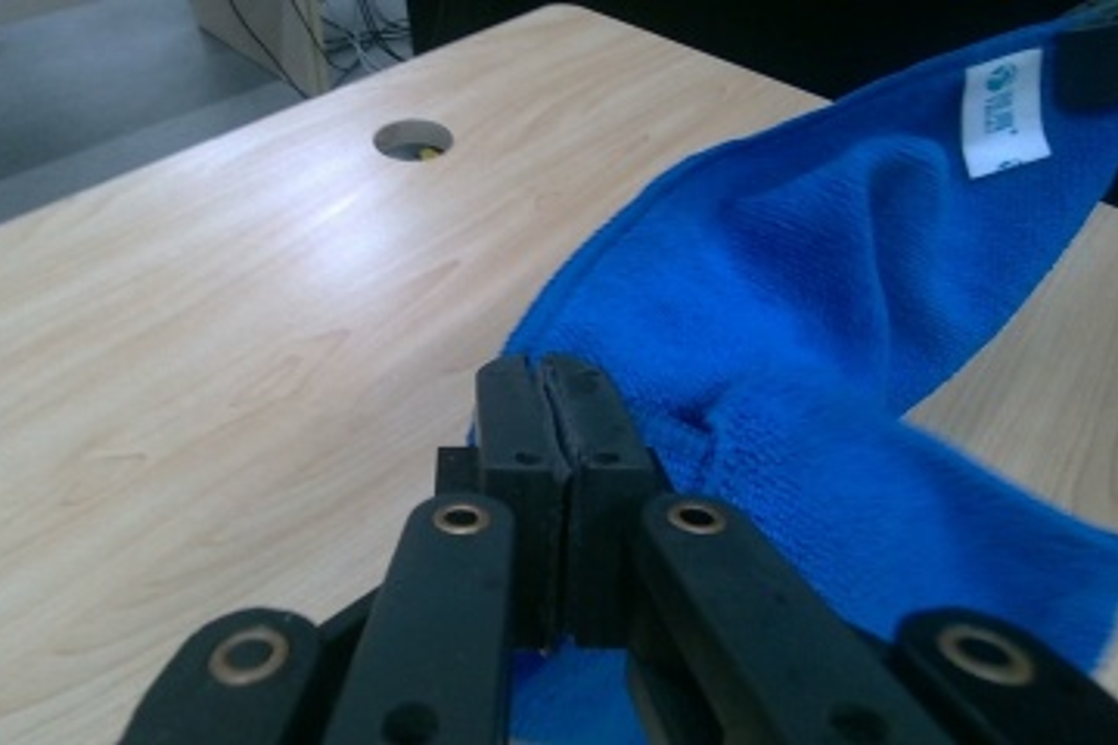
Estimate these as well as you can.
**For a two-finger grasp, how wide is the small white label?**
Approximately 22 mm.

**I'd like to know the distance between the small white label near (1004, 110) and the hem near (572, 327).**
Somewhere around 153 mm.

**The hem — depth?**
148 mm.

